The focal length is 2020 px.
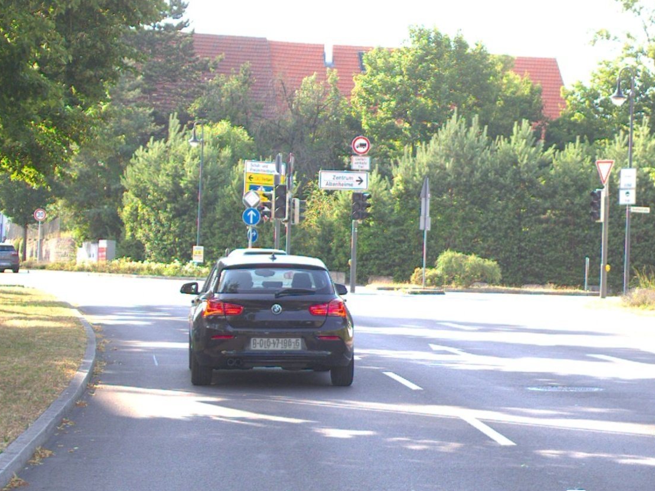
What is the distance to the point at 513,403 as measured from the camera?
66.5 ft

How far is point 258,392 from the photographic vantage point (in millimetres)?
21065

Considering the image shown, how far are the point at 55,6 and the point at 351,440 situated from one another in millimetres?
5160

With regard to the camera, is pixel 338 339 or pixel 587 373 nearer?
pixel 338 339

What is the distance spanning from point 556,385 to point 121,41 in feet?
31.5

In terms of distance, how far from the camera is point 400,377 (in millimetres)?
24011

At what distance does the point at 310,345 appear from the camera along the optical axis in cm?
2115

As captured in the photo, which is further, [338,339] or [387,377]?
[387,377]

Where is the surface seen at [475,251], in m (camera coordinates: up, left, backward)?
(-0.23, -5.44, -74.33)

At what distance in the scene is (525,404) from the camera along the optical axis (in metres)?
19.9

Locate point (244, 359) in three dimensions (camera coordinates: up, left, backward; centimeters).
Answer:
(-119, 87, -2131)

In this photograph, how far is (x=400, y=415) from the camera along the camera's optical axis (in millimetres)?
18694

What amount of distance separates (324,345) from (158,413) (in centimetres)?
298

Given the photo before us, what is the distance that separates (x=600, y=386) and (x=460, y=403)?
3.12 meters

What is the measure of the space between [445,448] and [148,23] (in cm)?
1503

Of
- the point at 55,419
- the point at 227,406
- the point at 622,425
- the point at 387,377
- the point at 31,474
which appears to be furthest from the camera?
the point at 387,377

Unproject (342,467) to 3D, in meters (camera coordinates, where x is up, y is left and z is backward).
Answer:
(-1.56, -0.10, -14.23)

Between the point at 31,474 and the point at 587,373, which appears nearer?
the point at 31,474

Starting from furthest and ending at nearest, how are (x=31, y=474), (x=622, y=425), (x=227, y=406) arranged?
(x=227, y=406)
(x=622, y=425)
(x=31, y=474)

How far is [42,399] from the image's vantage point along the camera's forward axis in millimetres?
17833

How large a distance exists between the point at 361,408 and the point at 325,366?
199cm

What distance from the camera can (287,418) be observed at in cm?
1801

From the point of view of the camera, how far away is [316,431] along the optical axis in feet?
55.2
